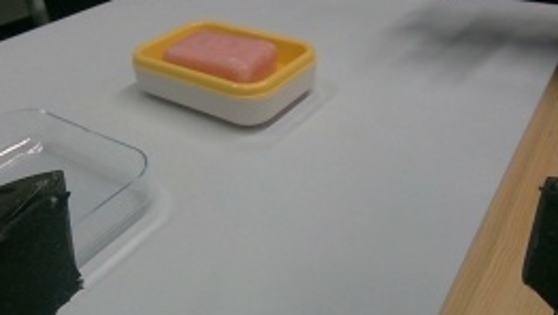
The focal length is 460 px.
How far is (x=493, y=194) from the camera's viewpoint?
10.85 inches

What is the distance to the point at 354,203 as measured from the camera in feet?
0.890

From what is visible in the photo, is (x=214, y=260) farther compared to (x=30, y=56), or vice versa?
(x=30, y=56)

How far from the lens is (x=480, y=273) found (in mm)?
230

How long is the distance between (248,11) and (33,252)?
501 mm

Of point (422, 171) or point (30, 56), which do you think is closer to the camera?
point (422, 171)

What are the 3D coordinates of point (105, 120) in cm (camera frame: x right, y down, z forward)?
(-13.4, -2.8, 35.0)

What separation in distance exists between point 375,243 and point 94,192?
0.171 meters

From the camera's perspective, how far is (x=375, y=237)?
0.249 m

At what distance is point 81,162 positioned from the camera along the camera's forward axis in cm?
30.6

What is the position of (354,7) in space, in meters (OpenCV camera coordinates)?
(0.086, -0.172, 0.544)

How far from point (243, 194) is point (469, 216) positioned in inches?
5.07

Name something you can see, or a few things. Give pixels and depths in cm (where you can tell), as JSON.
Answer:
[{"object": "tray", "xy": [22, 169]}, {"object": "dish", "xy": [220, 101], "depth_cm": 32.7}]

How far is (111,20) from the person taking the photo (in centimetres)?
53.0

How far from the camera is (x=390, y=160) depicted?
0.304 metres

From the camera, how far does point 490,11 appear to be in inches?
20.63

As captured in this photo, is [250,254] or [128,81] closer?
[250,254]

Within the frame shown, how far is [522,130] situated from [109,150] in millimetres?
282
